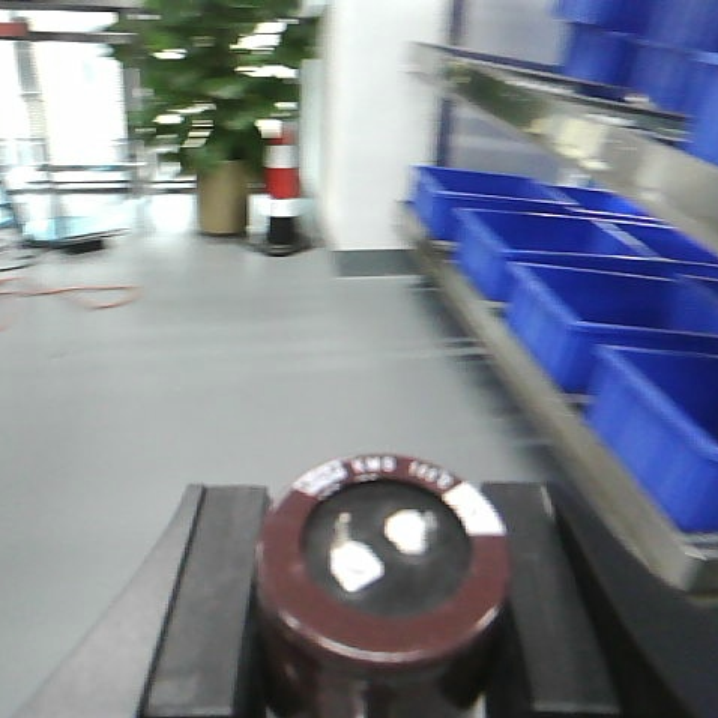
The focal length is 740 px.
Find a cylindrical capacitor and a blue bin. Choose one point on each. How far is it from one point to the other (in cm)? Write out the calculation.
Cylindrical capacitor: at (383, 562), depth ≈ 9.9 cm
Blue bin: at (700, 443), depth ≈ 111.7 cm
Difference in the image plane ≈ 50.4 cm
Depth difference = 111.7 − 9.9 = 101.8 cm
Straight-line distance = √(difference in the image plane² + depth difference²) = √(50.4² + 101.8²) = 113.6 cm
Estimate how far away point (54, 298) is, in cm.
255.5
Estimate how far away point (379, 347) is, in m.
2.33
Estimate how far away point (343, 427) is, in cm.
197.6
